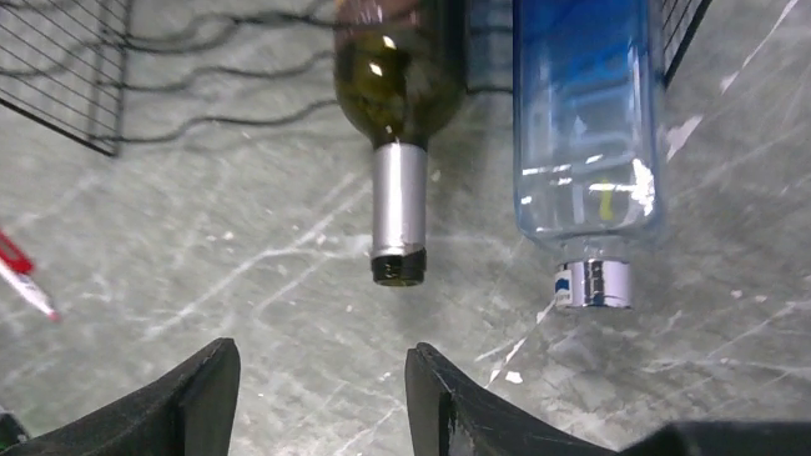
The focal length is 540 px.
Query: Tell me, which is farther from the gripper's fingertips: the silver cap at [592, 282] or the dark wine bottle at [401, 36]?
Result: the dark wine bottle
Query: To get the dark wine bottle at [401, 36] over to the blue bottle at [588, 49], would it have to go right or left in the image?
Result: right
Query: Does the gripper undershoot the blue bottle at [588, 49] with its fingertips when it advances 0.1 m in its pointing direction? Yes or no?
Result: yes
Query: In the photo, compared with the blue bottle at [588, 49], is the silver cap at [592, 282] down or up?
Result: down
